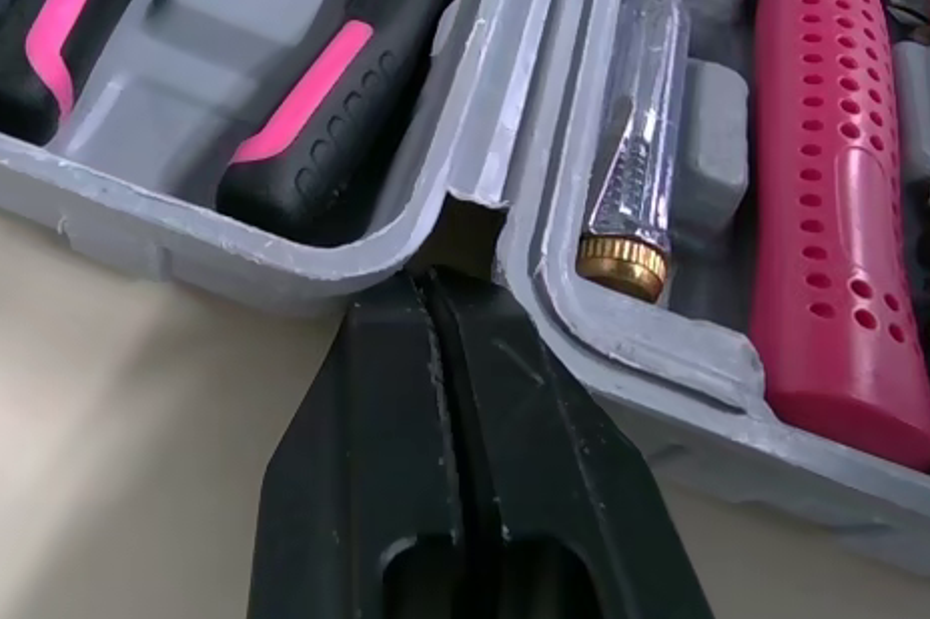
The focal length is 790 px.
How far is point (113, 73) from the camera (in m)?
0.104
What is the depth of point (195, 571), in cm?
8.8
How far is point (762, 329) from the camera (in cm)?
9.7
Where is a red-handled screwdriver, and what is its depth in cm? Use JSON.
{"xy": [834, 327], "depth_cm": 9.4}
